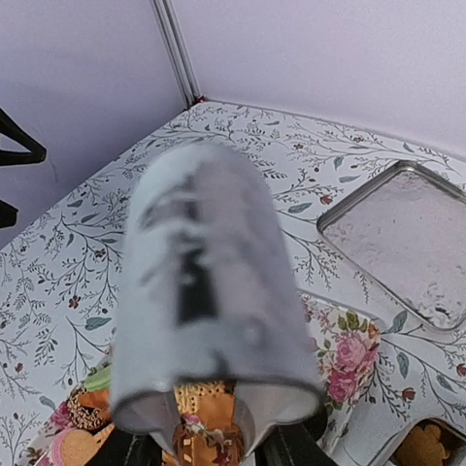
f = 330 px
Query: If this picture were projected onto a translucent screen, which side would the tray near (412, 230) be on for someone watching from behind it: left or right?
Result: Left
Query: Sliding the metal tin near (373, 184) straight sideways out of the frame, which way is the shorter trip, right or left?
Result: Right
